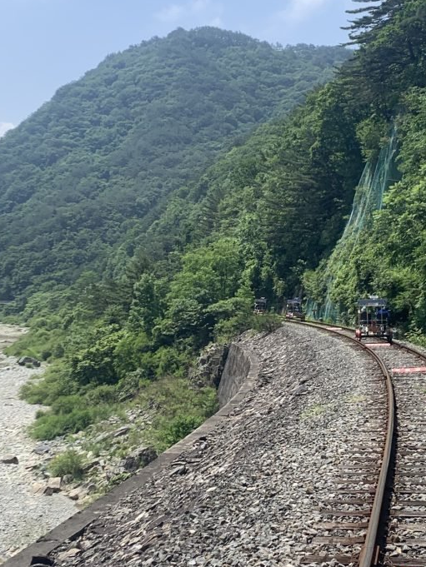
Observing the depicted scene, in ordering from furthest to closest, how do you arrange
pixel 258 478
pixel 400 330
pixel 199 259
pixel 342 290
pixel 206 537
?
pixel 199 259 → pixel 342 290 → pixel 400 330 → pixel 258 478 → pixel 206 537

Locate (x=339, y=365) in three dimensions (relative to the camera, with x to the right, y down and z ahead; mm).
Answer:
(3507, 2276, 19323)

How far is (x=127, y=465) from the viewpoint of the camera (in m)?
22.7

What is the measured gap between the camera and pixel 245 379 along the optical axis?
21.6 m

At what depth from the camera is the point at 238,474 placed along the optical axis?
9.90 meters

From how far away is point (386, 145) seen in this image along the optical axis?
47.8 metres

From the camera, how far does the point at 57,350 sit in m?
66.1

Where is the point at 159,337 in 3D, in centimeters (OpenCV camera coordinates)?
(-325, 329, 4260)

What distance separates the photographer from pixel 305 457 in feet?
33.5

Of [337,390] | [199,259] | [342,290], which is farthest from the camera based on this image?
[199,259]

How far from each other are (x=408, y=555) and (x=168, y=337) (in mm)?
36473

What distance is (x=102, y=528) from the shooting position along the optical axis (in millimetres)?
9692

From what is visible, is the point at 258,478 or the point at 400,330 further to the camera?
the point at 400,330

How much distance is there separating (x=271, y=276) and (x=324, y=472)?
47.3 metres

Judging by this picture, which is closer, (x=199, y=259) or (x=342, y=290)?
(x=342, y=290)

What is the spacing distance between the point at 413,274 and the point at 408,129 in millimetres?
18259

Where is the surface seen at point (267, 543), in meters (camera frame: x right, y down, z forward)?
(0.53, 2.52, 6.86)

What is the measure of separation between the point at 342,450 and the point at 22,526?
540 inches

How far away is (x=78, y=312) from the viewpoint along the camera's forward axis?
78.1m

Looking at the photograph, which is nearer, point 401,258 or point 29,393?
point 401,258

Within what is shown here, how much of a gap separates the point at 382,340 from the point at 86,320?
153 ft

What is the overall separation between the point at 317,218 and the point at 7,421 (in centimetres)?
2936

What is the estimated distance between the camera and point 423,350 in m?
22.8
